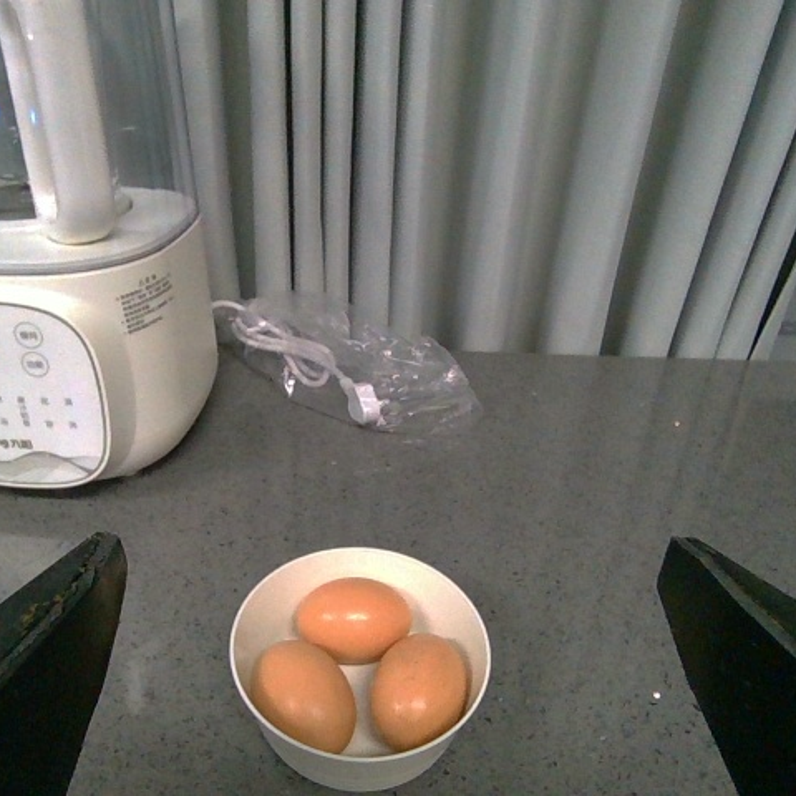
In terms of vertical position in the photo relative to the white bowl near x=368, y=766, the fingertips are further up.
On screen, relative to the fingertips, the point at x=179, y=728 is lower.
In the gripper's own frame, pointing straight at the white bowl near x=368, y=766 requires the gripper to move down.
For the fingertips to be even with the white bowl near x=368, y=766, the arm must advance 3.1 inches.
